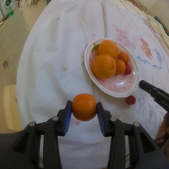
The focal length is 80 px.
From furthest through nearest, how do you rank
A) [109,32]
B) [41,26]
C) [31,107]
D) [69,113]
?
1. [109,32]
2. [41,26]
3. [31,107]
4. [69,113]

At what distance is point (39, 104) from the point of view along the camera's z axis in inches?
5.66

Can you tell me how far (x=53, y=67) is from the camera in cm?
16.1

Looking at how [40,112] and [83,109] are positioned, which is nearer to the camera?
[83,109]

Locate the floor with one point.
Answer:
(3, 58)

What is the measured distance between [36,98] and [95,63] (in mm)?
152

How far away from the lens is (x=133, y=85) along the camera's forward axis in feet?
0.72

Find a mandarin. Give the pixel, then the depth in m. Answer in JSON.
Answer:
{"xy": [84, 106], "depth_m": 0.102}

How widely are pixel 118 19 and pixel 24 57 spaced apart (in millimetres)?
493

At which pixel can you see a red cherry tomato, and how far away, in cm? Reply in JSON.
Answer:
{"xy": [128, 69], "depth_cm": 22.4}

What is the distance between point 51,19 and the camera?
18.9cm

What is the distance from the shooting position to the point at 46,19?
0.617 feet

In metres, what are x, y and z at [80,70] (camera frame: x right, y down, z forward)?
(-0.010, -0.033, 0.191)

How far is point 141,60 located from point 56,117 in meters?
0.37

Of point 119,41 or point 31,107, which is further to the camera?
point 119,41

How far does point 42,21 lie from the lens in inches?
7.36

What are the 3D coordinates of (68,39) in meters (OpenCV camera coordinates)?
(-0.044, -0.123, 0.194)

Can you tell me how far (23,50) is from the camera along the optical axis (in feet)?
0.60

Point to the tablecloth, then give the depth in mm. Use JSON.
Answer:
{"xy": [57, 65], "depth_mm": 165}

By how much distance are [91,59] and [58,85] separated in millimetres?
113

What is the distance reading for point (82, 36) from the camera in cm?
22.1
